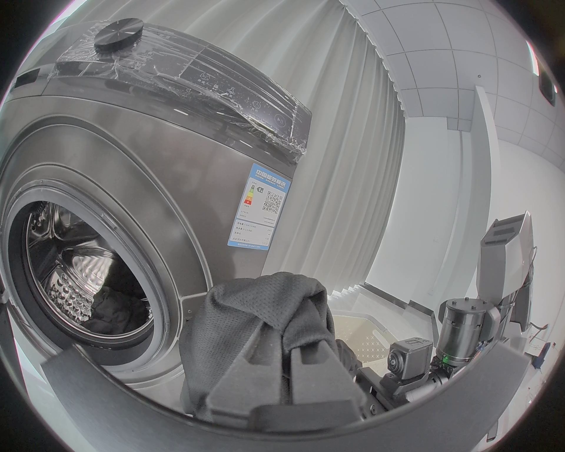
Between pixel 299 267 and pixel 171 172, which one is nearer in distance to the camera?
pixel 171 172

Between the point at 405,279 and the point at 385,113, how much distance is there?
81.43 inches

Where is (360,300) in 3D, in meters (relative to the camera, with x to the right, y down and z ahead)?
(0.923, 0.880, 1.571)

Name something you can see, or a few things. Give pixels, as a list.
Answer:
- cloth (259, 305)

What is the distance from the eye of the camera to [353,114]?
0.90 meters

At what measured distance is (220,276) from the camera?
0.638ft

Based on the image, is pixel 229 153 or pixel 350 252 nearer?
pixel 229 153

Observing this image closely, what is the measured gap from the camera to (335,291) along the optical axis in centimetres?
158.3

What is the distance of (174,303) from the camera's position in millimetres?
170

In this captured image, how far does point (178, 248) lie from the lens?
15.8 centimetres

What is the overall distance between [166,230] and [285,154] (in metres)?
0.18

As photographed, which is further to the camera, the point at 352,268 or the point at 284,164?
the point at 352,268

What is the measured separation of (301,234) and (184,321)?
79.9 centimetres

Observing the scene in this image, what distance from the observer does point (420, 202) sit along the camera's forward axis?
1669 millimetres

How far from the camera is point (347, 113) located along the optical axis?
2.830ft

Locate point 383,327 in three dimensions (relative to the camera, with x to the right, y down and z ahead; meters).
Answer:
(0.431, 0.437, 0.498)

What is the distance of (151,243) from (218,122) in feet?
0.51

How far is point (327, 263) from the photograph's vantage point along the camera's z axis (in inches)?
47.41
